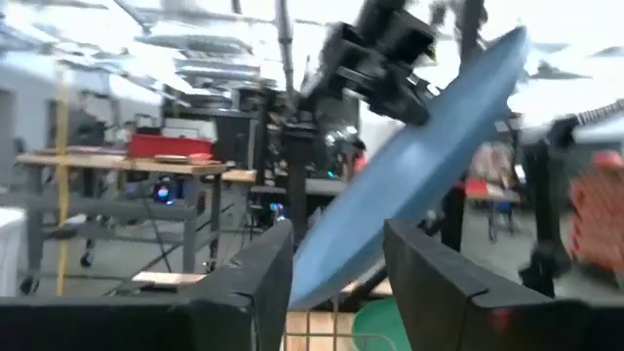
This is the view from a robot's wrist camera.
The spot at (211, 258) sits 3.18 m from the camera.
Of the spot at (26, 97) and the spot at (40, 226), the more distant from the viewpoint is the spot at (26, 97).
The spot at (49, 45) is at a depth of 4.33 m.
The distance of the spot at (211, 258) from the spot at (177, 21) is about 3.20 m.
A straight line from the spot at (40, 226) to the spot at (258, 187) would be 2.39 m long.
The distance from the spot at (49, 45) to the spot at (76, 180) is 2.81 m.
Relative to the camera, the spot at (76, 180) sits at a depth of 2.85 m.
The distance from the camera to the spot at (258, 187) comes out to 1.33 m.
